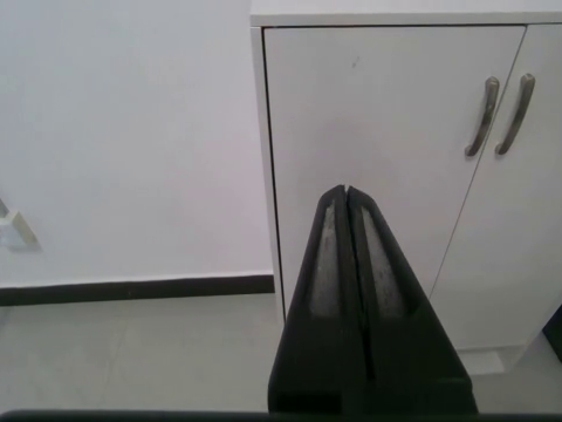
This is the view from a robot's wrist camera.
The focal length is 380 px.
farther one between the spot at pixel <526, 376> and the spot at pixel <9, 131>: the spot at pixel <526, 376>
lens-to-spot at pixel <237, 349> distance: 828 millimetres
d(the spot at pixel <526, 376>, the spot at pixel <179, 240>): 782 millimetres
